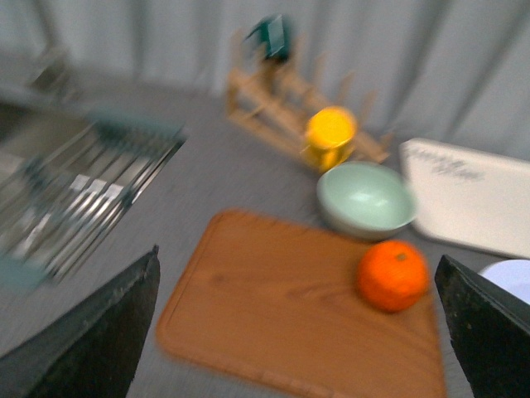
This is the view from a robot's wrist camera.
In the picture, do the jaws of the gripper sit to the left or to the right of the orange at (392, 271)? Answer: left
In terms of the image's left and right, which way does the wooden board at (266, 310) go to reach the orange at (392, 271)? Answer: right
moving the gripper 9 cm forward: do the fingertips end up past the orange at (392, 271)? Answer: no
